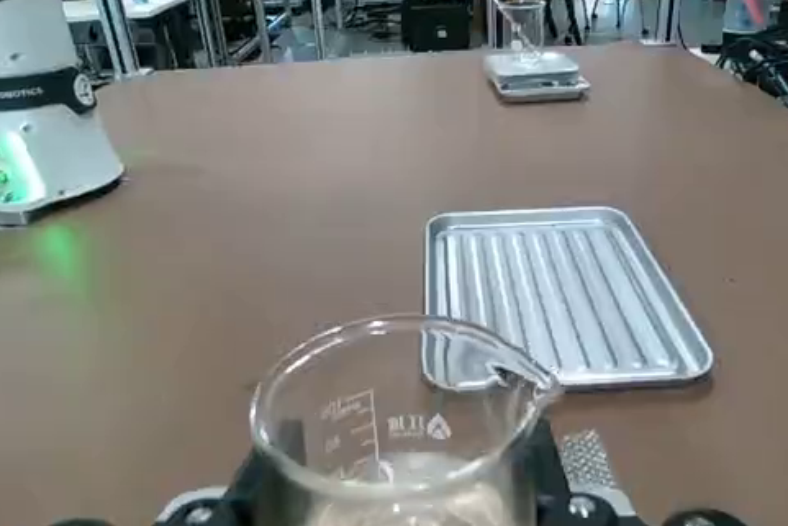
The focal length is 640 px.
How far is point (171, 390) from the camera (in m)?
0.440
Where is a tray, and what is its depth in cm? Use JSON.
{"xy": [567, 282], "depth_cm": 52.7}
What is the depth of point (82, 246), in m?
0.637
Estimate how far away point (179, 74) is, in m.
1.291
